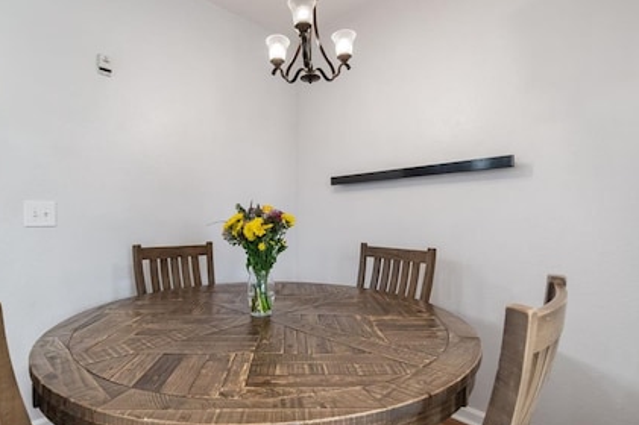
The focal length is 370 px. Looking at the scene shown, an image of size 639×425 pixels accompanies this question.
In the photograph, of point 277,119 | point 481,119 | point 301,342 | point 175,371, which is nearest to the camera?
point 175,371

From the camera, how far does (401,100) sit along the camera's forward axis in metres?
2.42

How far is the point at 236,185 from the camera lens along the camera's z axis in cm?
270

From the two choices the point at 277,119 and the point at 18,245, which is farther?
the point at 277,119

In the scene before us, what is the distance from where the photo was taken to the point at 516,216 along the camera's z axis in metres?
1.93

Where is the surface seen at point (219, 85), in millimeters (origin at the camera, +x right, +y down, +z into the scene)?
(-731, -915, 2606)

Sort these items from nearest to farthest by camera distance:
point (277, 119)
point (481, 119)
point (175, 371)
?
point (175, 371)
point (481, 119)
point (277, 119)

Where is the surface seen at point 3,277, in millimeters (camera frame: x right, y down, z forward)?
(-1522, 310, 1684)

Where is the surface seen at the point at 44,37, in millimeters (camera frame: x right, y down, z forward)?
(-1431, -911, 1824)

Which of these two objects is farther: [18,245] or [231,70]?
[231,70]

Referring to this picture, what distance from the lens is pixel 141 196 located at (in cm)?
221

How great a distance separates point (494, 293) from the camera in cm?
200

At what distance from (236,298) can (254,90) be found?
1.78 m

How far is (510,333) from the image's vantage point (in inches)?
24.6

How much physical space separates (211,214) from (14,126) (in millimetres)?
1194

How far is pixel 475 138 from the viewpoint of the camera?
6.83ft

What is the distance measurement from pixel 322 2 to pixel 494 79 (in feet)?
4.36

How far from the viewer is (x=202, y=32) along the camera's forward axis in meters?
2.52

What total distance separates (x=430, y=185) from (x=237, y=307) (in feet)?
4.53

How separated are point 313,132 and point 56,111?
1742 millimetres

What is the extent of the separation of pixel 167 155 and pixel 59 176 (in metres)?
0.63

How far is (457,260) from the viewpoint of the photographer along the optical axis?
2.14 meters

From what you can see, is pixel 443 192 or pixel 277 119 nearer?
pixel 443 192
